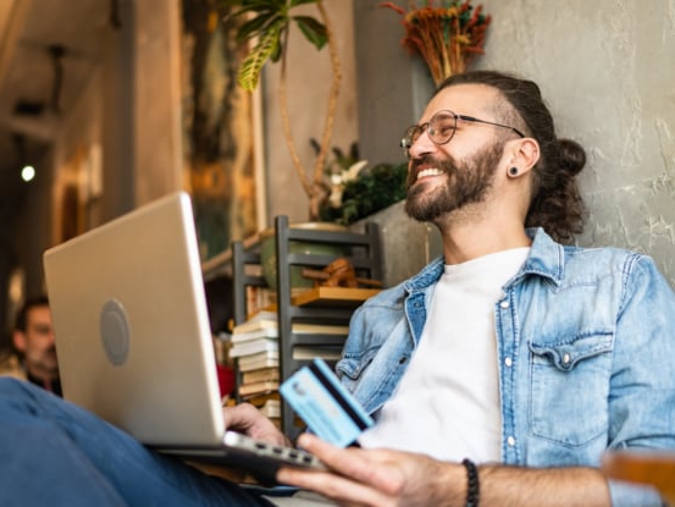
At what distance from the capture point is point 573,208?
2116 millimetres

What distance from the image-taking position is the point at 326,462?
1236mm

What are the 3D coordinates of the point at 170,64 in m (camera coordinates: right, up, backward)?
(-0.97, 1.10, -5.34)

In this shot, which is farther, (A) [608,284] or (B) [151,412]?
(A) [608,284]

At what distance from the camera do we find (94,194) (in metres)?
6.86

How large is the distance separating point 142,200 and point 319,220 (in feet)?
10.7

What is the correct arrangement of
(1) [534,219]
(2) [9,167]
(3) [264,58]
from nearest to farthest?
(1) [534,219] < (3) [264,58] < (2) [9,167]

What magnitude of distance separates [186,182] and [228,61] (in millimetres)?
842

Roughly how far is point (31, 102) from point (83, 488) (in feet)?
23.9

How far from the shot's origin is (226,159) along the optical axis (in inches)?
177

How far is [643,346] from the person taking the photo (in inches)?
61.2

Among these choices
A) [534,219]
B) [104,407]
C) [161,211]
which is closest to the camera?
[161,211]

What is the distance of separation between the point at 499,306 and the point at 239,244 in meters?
1.35

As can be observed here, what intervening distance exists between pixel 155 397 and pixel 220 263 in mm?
3011

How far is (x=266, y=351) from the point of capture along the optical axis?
2674 mm

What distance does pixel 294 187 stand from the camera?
387 centimetres

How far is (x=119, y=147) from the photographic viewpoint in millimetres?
6249

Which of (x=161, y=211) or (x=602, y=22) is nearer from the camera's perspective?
(x=161, y=211)

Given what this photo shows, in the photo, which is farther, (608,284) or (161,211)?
(608,284)

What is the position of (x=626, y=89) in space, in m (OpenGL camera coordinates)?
(0.64, 0.36, -2.09)

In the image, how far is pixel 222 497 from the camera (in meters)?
1.51

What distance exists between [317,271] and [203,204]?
2.24 m

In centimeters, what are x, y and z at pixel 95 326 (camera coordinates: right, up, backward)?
(-40, -12, -151)
